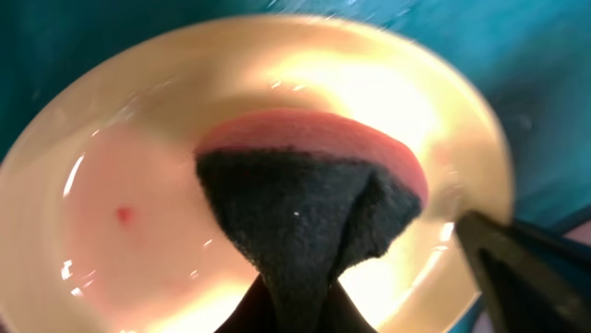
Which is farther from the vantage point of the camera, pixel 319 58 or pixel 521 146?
pixel 521 146

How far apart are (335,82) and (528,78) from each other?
7.9 cm

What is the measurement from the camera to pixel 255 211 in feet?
0.28

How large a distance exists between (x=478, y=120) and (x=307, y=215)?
81mm

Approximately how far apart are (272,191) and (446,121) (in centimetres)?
7.5

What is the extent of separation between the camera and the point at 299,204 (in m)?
0.08

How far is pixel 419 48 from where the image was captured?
4.10 inches

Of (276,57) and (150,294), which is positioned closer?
(276,57)

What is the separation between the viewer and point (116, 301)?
0.13 metres

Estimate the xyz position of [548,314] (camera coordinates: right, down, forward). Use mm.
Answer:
(96, 56, 114)

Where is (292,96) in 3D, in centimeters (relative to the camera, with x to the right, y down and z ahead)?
(-0.2, -2.5, 10.5)

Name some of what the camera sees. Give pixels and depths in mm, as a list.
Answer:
- plate (166, 251): 121 mm
- sponge (310, 199): 84 mm

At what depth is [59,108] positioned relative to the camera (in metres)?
0.09

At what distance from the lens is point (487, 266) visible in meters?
0.12

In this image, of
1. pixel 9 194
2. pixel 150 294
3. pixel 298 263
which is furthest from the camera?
pixel 150 294

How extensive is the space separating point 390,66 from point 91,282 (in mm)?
142

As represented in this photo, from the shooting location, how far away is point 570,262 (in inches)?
3.95

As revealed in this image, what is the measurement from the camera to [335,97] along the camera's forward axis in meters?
0.11
